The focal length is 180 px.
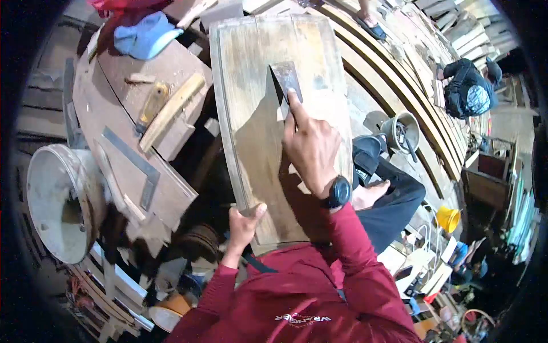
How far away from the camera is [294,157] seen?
26.9cm

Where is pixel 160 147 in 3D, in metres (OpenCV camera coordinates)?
(-0.259, -0.045, 0.314)

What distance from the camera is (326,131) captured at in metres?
0.25

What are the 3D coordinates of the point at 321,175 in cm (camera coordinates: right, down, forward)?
(6.5, 1.2, 27.2)

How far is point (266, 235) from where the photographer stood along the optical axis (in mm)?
397

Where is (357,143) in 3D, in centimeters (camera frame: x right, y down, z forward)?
(23.7, -7.6, 49.6)

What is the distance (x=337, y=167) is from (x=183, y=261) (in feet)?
2.85

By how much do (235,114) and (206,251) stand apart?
32.84 inches

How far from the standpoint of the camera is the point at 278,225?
1.283ft

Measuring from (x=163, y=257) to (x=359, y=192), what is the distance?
0.94m

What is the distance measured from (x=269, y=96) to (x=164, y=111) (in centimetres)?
21.6

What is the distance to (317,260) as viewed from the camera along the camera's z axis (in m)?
0.40

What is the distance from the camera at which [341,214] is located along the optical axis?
293mm

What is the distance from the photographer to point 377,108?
1.12m

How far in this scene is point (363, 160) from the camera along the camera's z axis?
1.646 feet

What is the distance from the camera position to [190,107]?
1.007ft

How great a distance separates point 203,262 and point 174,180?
0.74 meters
